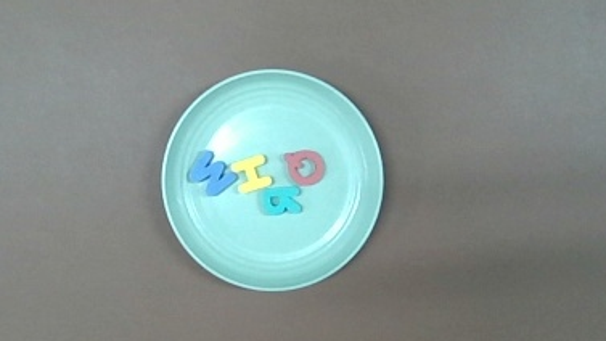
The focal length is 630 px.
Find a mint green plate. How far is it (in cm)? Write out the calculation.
Location: (275, 225)
Opposite edges: (273, 69), (273, 290)
Apparent size = 290 - 69 = 221 px
Physical size ~ 20.0 cm
Depth = focal length * physical size / apparent size = 630 * 20.0 / 221 = 57.0 cm
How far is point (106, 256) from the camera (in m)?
0.596
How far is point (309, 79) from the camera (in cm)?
54.8
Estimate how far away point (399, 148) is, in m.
0.583
